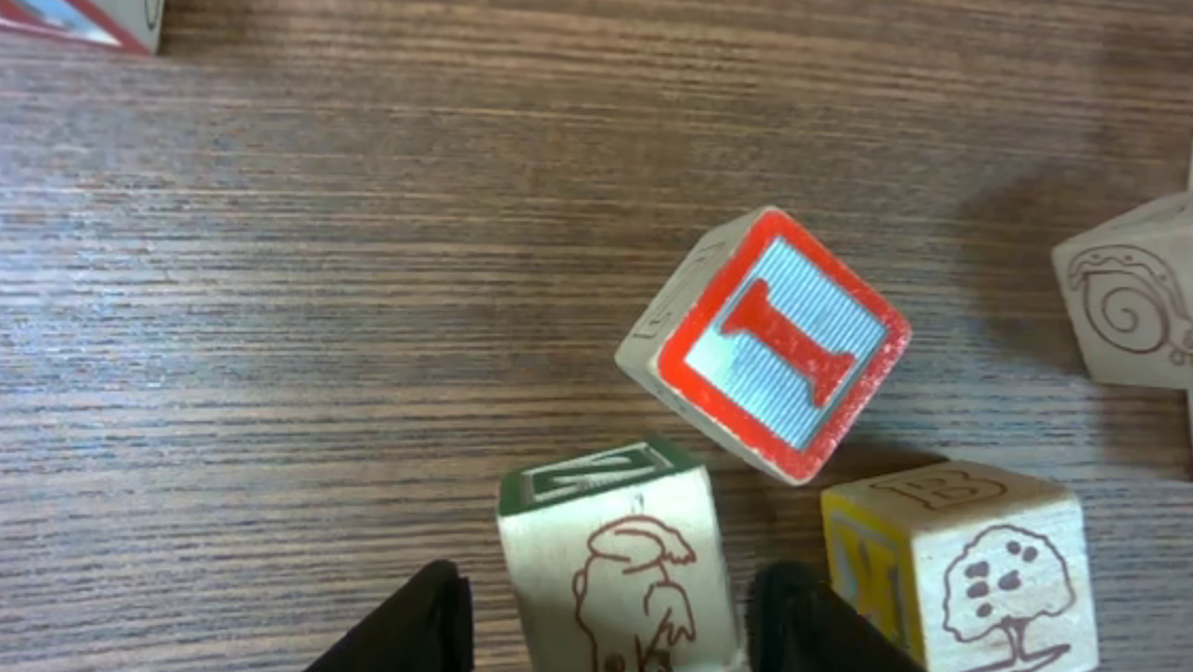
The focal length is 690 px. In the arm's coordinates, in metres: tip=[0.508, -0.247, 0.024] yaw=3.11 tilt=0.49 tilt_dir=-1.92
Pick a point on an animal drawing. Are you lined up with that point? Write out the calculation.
Animal drawing: pixel (615, 575)
Where the gripper would land: (615, 596)
Gap right in the image ~ 0.000 m
Gap up in the image ~ 0.003 m
Image right, in the arm's axes = (cos(yaw), sin(yaw)) = (cos(3.11), sin(3.11)) = (-1.000, 0.032)
Image up, in the arm's axes = (-sin(yaw), cos(yaw)) = (-0.032, -1.000)
Move = gap right * image right + gap up * image up = 0.000 * (-1.000, 0.032) + 0.003 * (-0.032, -1.000) = (0.000, -0.003) m
Target = tip + move = (0.508, -0.247) + (0.000, -0.003) = (0.508, -0.250) m
Distance to move = sqrt(0.000**2 + (-0.003)**2) = 0.003 m
Lined up (within 0.02 m)? 0.003 < 0.02, so yes
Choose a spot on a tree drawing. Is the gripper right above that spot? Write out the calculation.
Tree drawing: pixel (975, 575)
Where the gripper would land: (615, 596)
Gap right in the image ~ 0.055 m
Gap up in the image ~ 0.000 m
Image right, in the arm's axes = (cos(yaw), sin(yaw)) = (cos(3.11), sin(3.11)) = (-1.000, 0.032)
Image up, in the arm's axes = (-sin(yaw), cos(yaw)) = (-0.032, -1.000)
Move = gap right * image right + gap up * image up = 0.055 * (-1.000, 0.032) + 0.000 * (-0.032, -1.000) = (-0.055, 0.002) m
Target = tip + move = (0.508, -0.247) + (-0.055, 0.002) = (0.453, -0.245) m
Distance to move = sqrt((-0.055)**2 + 0.002**2) = 0.055 m
Lined up (within 0.02 m)? 0.055 >= 0.02, so no
